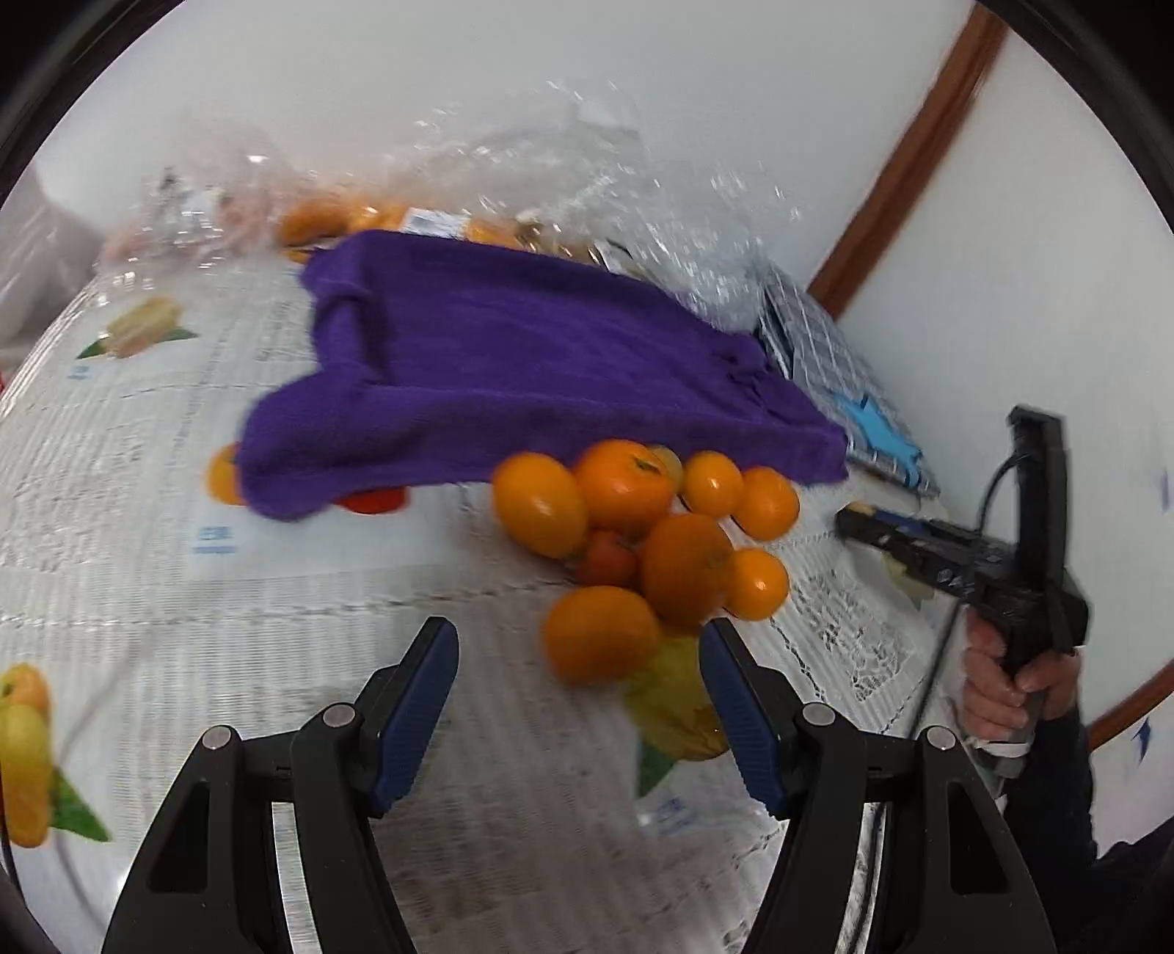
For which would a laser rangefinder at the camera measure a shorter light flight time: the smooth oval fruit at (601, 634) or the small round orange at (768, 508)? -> the smooth oval fruit
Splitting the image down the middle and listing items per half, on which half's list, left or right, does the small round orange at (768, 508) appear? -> right
